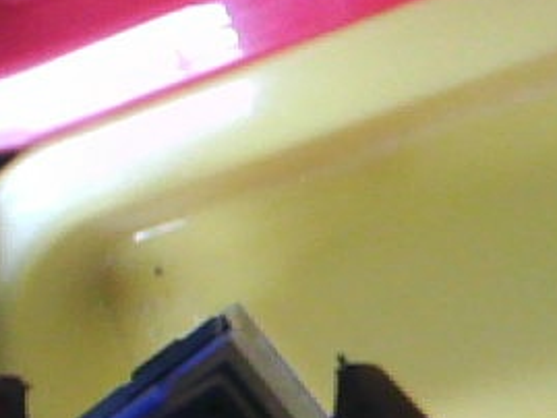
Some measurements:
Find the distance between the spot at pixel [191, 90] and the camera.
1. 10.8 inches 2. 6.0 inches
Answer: 2. 6.0 inches
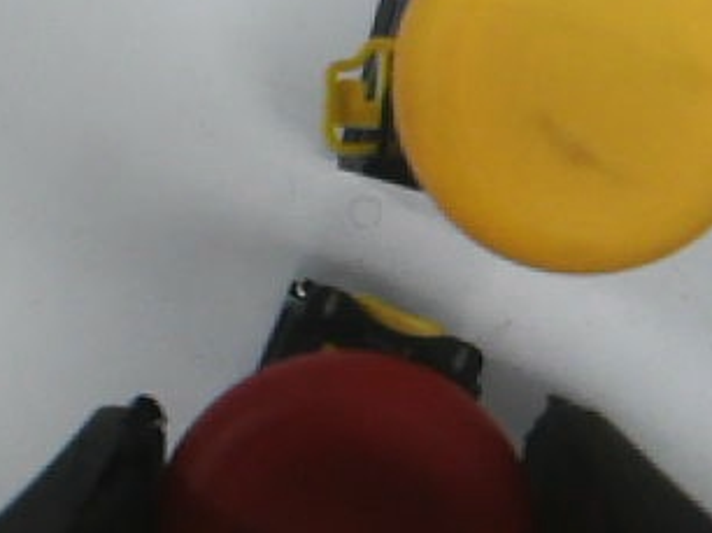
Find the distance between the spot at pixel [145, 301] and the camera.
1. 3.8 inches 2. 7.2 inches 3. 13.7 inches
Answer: 2. 7.2 inches
